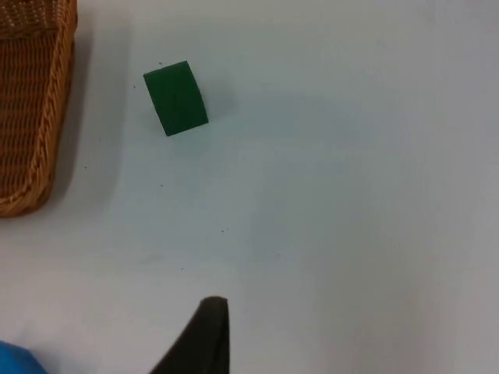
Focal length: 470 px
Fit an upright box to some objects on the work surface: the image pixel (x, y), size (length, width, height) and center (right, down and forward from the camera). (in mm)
green block: [174, 90]; [51, 48, 51]; [-76, -90, 508] mm

